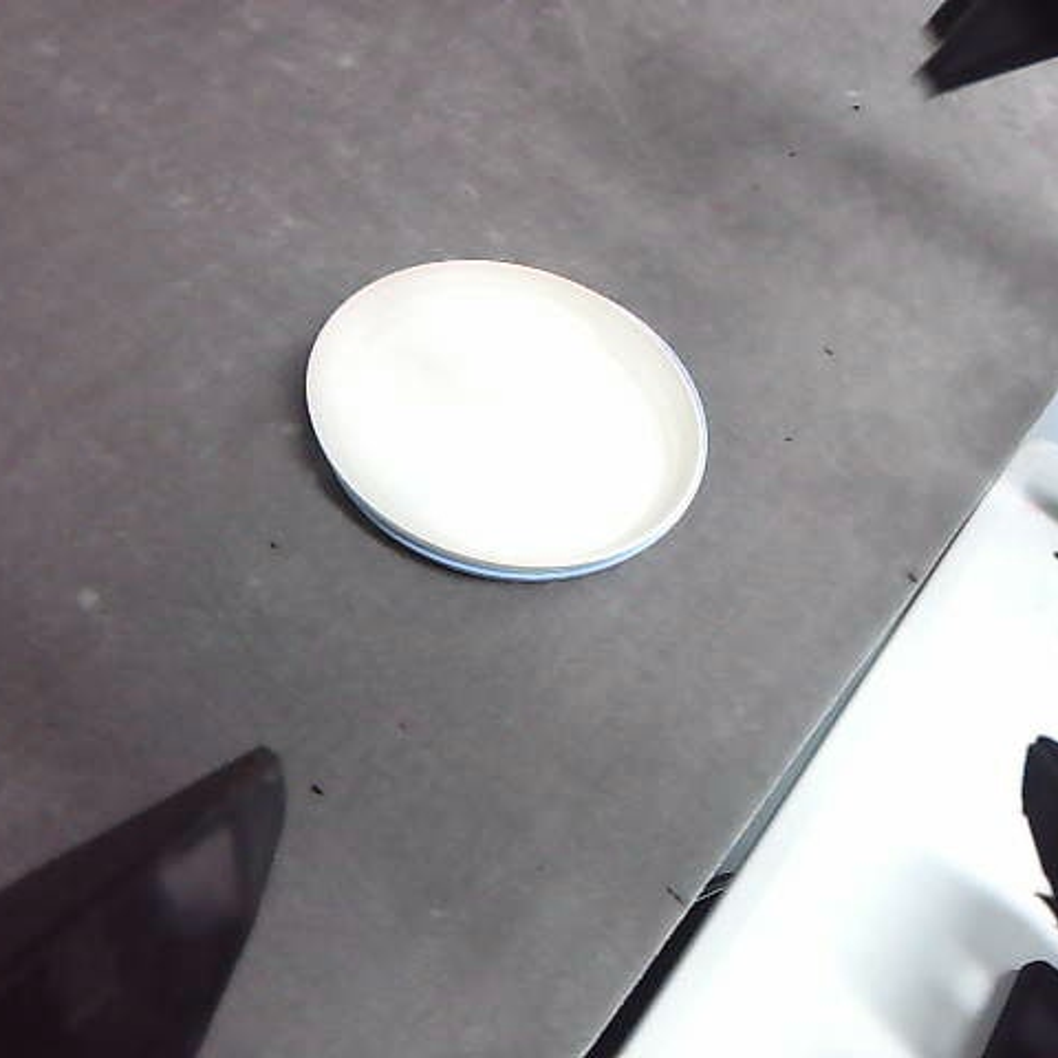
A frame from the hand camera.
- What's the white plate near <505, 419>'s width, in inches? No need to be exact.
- 8 inches
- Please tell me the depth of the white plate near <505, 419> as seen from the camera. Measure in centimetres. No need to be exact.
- 54 centimetres
